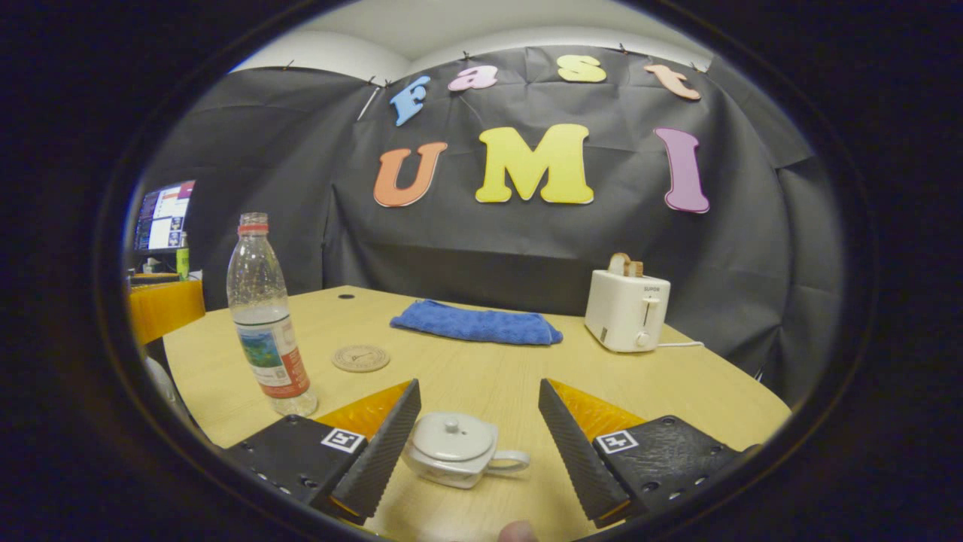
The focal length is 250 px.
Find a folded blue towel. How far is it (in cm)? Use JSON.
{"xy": [475, 322], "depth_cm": 51.5}
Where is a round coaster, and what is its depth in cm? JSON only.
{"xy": [361, 358], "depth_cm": 33.3}
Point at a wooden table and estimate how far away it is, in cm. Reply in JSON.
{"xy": [489, 391], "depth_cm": 28.9}
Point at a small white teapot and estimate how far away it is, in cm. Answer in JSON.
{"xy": [460, 450], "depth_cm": 10.9}
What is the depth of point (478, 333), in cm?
46.8
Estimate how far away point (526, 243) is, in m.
0.723
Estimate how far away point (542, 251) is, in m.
0.706
